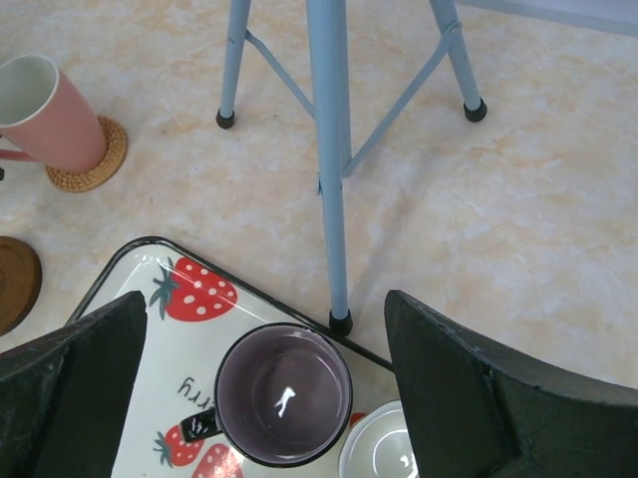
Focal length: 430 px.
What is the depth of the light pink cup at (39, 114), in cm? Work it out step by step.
Real span ≈ 9.8 cm
Opposite edges: (30, 160), (50, 60)
Span in the image = √((50 - 30)² + (160 - 60)²) = 102 px
Depth = focal length × real span / span in the image = 430 × 9.8 / 102 = 41.3 cm
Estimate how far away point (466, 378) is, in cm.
9.0
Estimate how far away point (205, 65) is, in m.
0.51
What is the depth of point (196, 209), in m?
0.44
